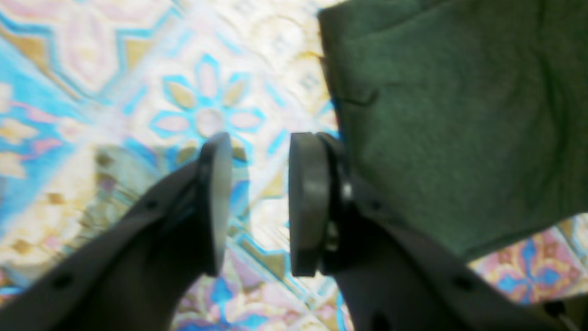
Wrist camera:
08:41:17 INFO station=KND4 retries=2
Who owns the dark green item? I can't tell from the photo who owns it.
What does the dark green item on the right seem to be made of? It seems to be made of soft fabric.
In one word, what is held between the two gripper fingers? Nothing
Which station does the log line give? KND4
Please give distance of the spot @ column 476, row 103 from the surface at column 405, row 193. ~0.07 m.
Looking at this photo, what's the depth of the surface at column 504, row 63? ~0.22 m.
